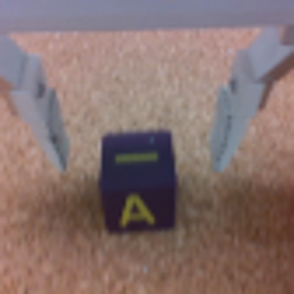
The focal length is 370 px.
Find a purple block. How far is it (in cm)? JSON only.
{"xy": [138, 180], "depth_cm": 16.0}
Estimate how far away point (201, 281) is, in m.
0.165
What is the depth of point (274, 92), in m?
0.256
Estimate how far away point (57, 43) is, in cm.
30.4
